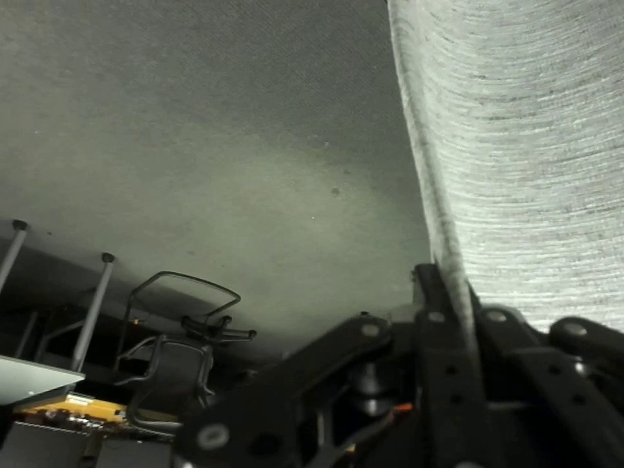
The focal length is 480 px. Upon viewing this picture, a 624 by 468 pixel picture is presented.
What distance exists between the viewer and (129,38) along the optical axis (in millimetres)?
1569

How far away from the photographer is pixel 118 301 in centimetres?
323.1

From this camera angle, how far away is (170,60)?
1.62 metres

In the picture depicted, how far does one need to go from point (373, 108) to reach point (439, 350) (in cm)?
164.8

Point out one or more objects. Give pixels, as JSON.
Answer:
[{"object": "curtain", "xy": [600, 162]}]

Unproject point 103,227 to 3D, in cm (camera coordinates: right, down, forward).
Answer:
(-104.7, -3.4, 250.3)

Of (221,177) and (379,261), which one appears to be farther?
(379,261)

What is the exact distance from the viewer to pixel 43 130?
6.440 feet

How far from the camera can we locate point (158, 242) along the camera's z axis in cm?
255.9

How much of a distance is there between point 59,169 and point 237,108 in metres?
0.93

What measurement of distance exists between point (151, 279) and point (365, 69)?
186.9 centimetres

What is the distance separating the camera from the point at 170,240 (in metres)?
2.52

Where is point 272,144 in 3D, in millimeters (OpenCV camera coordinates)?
(-153, -348, 1874)

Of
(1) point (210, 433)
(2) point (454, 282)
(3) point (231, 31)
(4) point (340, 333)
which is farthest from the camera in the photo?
(3) point (231, 31)

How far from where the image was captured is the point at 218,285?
9.456ft

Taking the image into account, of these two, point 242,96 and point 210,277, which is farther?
point 210,277

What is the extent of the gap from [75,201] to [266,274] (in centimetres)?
100.8

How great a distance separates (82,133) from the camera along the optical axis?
1.95 m
